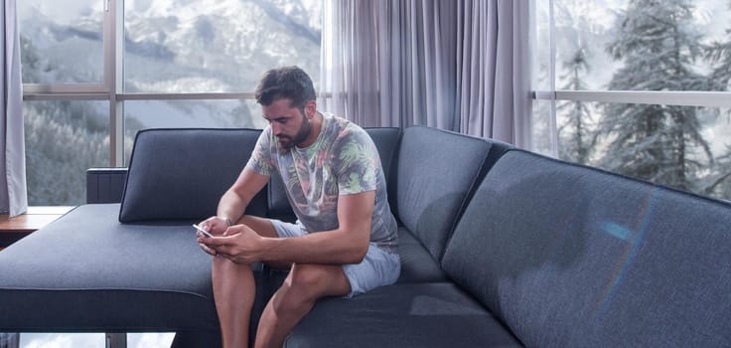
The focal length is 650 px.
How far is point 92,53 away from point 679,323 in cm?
423

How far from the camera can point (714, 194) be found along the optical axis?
393cm

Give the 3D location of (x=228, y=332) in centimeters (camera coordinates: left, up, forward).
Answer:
(36, -42, 172)

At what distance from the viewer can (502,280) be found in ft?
4.67

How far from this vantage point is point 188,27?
4.53m

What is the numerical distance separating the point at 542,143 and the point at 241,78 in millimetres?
2318

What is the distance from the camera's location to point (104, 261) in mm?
1979

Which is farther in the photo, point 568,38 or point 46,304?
point 568,38

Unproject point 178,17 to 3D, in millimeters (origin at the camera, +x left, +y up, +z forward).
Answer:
(1303, 1089, 4516)

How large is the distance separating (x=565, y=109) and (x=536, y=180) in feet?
12.7

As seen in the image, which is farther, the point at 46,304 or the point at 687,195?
the point at 46,304

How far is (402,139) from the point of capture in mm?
2732

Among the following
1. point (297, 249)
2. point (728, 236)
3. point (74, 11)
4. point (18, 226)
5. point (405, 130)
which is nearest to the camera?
point (728, 236)

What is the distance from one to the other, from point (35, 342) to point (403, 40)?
101 inches

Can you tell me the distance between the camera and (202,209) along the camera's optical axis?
8.32 feet

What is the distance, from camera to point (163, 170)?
8.40 feet

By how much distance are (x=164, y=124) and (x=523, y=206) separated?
3512 millimetres

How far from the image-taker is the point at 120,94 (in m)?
4.11

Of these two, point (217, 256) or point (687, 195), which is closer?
point (687, 195)

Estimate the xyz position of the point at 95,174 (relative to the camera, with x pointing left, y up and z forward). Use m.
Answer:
(1.18, 0.00, 2.85)

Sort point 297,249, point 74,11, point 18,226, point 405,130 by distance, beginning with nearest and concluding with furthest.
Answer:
point 297,249, point 405,130, point 18,226, point 74,11

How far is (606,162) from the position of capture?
190 inches

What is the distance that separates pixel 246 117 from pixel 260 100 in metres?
2.63
